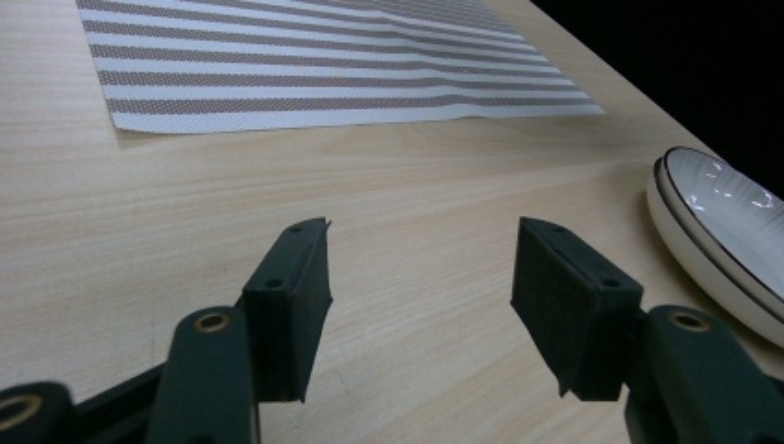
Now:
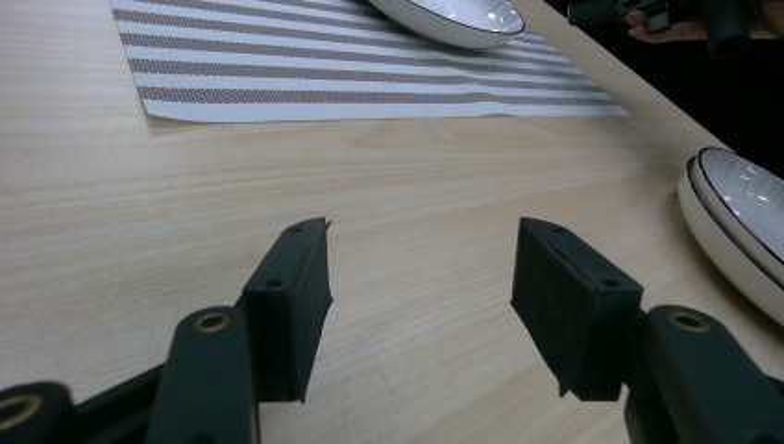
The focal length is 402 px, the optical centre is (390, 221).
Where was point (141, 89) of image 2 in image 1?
[110, 102]
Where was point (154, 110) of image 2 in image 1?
[122, 123]
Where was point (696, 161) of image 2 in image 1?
[662, 162]
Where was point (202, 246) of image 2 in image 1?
[167, 257]
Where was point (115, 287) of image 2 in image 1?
[80, 299]
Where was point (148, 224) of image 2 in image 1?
[114, 237]
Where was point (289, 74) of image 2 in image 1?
[260, 82]
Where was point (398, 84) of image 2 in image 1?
[371, 89]
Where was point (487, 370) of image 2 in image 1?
[444, 371]
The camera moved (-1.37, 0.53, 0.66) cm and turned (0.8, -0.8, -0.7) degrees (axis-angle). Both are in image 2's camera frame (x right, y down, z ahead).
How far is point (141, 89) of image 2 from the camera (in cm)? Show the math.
Same point in image 1: (110, 102)
Lens distortion: small
With the camera's turn undone = (110, 102) rotated by (-0.8, 0.8, 0.7) degrees = (121, 106)
Shift in x = 121 - 141 = -20 px
Pixels from centre = 121 - 390 = -269 px
Depth = (focal length × move right - pixels from centre × move ahead) / shift = (402 × (-1.37) - (-269) × 0.66) / (-20) = (-550.74 - (-177.54)) / (-20) = -373.2 / (-20) = 18.7 cm
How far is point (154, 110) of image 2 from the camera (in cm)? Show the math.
Same point in image 1: (122, 123)
Lens distortion: small
With the camera's turn undone = (122, 123) rotated by (-0.8, 0.8, 0.7) degrees = (132, 127)
Shift in x = 132 - 154 = -22 px
Pixels from centre = 132 - 390 = -258 px
Depth = (focal length × move right - pixels from centre × move ahead) / shift = (402 × (-1.37) - (-258) × 0.66) / (-22) = (-550.74 - (-170.28)) / (-22) = -380.46 / (-22) = 17.3 cm
